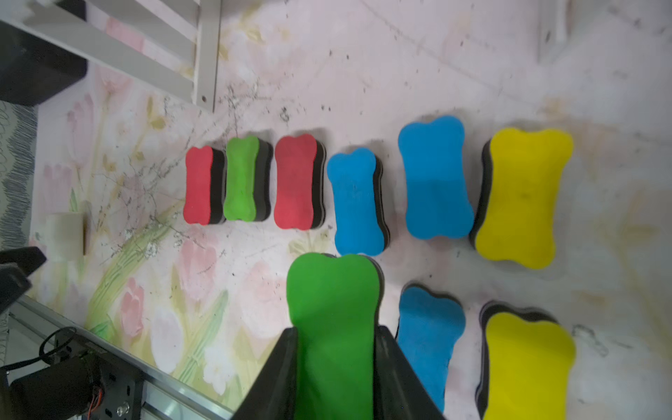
### Looking at this picture, how long is the blue eraser at pixel <439, 213> in cm? Number only.
6.6

### Tell me which of the red eraser at pixel <204, 210> and the blue eraser at pixel <439, 213> is more distant from the lens.
red eraser

